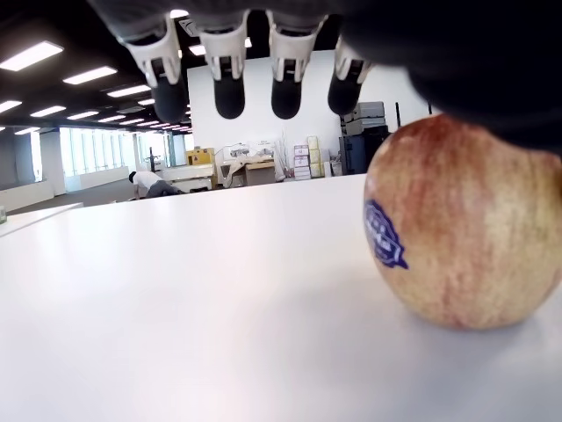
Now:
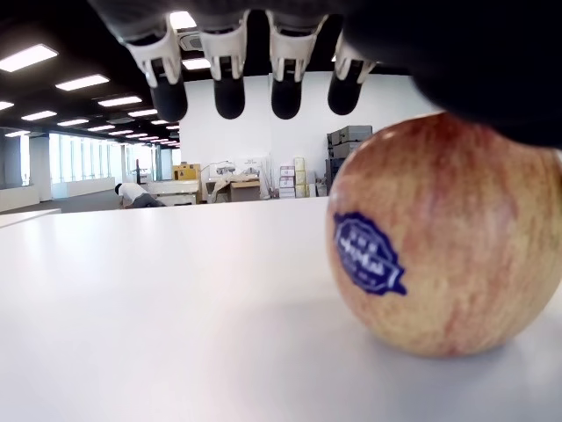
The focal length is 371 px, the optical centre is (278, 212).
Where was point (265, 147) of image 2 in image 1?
[278, 127]
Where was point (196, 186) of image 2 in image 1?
[211, 170]
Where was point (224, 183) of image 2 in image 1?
[239, 165]
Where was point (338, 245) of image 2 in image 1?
moved
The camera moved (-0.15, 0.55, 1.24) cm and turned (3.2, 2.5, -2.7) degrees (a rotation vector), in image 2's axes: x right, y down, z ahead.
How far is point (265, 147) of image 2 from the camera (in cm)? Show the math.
Match in image 1: (278, 127)
Lens distortion: small
Corrected for the turn = (278, 127) rotated by (-3.2, -2.5, 2.7) degrees = (265, 148)
Shift in y = 148 − 147 = 1 px, too small to triangulate
Estimated depth ≈ 499.8 cm
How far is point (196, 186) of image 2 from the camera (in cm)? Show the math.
Match in image 1: (211, 170)
Lens distortion: small
Corrected for the turn = (211, 170) rotated by (-3.2, -2.5, 2.7) degrees = (196, 187)
Shift in y = 187 − 186 = 1 px, too small to triangulate
Estimated depth ≈ 496.4 cm
